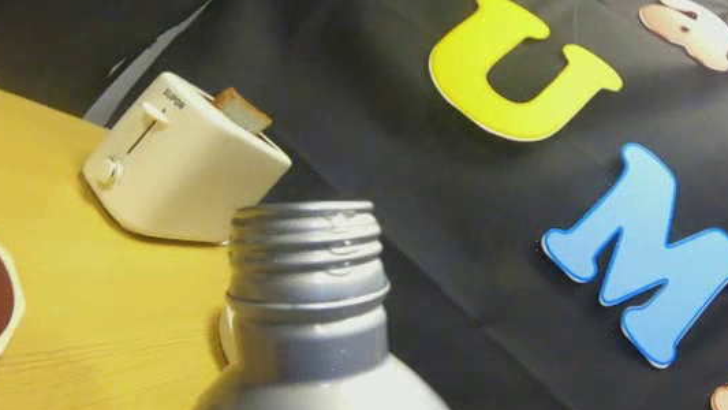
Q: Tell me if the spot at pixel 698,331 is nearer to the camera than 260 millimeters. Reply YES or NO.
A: NO
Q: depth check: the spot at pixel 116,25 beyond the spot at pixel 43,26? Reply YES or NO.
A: YES
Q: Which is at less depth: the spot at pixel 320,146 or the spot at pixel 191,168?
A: Weighing the spot at pixel 320,146 against the spot at pixel 191,168 for camera distance, the nearer is the spot at pixel 191,168.
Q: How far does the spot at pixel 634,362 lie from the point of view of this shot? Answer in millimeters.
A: From where the picture was taken, the spot at pixel 634,362 is about 581 millimeters away.
